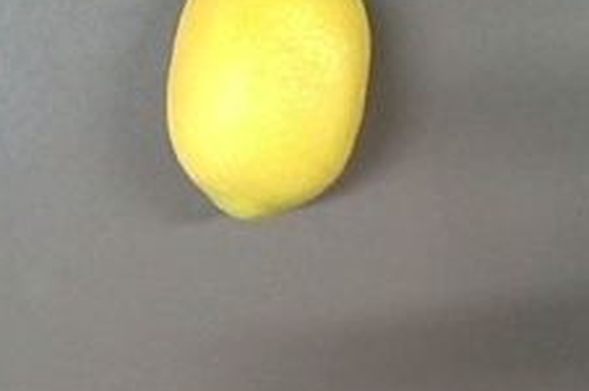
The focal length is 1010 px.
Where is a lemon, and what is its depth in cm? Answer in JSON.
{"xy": [269, 69], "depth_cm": 28.9}
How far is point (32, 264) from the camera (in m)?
0.363
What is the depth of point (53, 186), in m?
0.357
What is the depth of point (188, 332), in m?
0.366
